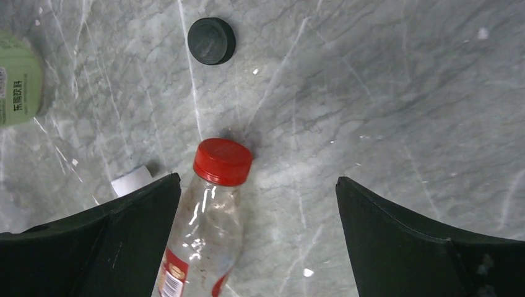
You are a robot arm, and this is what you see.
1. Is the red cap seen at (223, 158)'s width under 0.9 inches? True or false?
False.
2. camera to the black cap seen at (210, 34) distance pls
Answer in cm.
17.1 centimeters.
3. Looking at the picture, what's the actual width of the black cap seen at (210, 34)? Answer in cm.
3.1 centimeters.
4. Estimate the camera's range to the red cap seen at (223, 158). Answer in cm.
17.9 centimeters.
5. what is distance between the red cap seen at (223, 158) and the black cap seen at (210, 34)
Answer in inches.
3.1 inches.
